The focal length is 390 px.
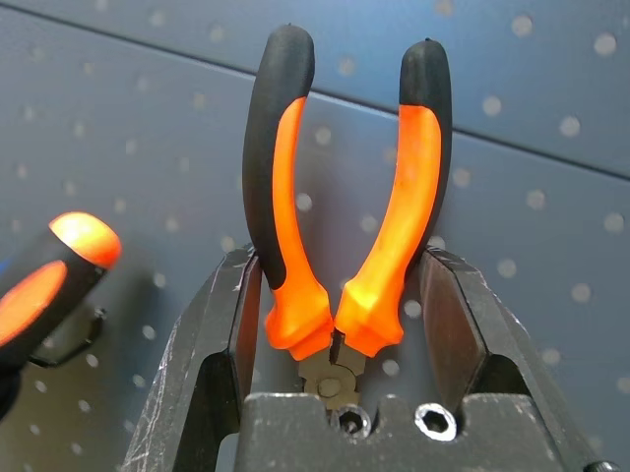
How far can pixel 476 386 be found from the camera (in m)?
0.094

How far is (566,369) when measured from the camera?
5.35 inches

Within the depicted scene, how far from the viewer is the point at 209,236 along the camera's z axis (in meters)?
0.162

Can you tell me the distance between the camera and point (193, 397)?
0.257ft

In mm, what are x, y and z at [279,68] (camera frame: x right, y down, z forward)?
(-9, -46, 107)

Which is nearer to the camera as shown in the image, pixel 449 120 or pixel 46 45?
pixel 449 120

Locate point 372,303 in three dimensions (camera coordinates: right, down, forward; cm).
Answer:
(2.0, 2.2, 12.7)

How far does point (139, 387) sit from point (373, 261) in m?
0.127

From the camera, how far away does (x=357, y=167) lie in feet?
0.476

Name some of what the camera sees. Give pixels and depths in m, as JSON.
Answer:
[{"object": "orange-and-black-handled pliers", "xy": [391, 239], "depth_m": 0.126}]

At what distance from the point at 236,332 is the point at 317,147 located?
3.19 inches

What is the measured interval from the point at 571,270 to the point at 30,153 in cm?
22.8

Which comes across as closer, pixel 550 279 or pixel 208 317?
pixel 208 317

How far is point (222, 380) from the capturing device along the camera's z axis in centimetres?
9.0

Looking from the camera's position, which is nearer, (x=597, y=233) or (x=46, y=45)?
(x=597, y=233)

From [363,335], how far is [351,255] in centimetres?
3.1

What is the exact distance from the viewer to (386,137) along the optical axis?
0.142m

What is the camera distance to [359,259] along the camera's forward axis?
14.8 centimetres
